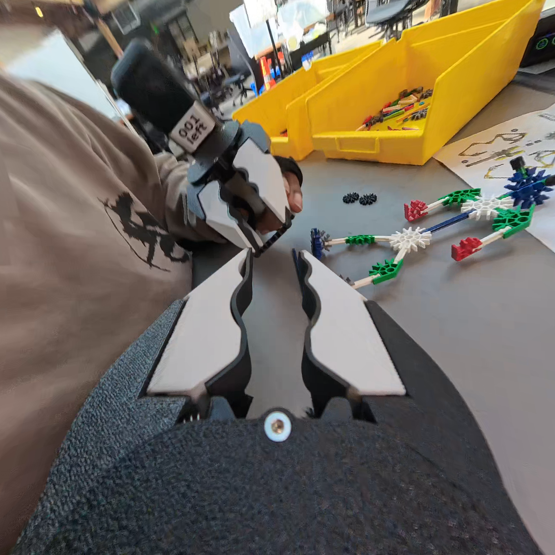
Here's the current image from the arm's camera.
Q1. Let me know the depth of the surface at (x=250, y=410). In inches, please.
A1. About 7.9 inches.

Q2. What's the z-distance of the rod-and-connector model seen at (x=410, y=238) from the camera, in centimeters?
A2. It's 23.7 centimeters away.

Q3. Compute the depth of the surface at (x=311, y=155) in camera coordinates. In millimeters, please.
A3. 492 millimeters from the camera.

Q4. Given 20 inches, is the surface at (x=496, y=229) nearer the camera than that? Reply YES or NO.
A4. YES.

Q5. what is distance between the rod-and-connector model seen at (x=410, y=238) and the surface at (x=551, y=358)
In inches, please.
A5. My estimate is 5.2 inches.

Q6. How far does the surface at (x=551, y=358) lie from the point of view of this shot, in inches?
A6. I'd estimate 5.9 inches.

